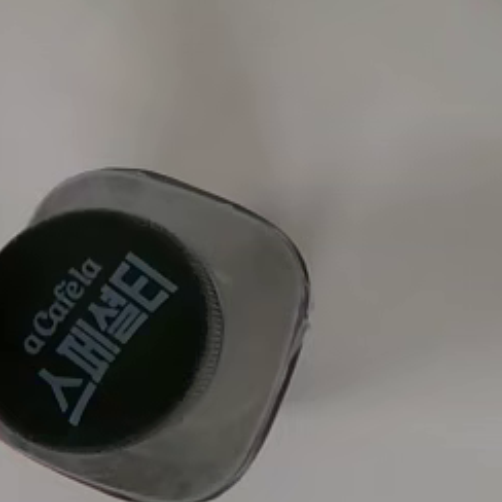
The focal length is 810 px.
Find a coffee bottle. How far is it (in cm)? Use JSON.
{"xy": [266, 295], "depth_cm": 16.5}
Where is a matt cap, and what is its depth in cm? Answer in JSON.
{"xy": [99, 377], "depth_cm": 12.1}
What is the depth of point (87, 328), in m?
0.122
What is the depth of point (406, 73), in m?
0.306
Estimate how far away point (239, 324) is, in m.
0.158
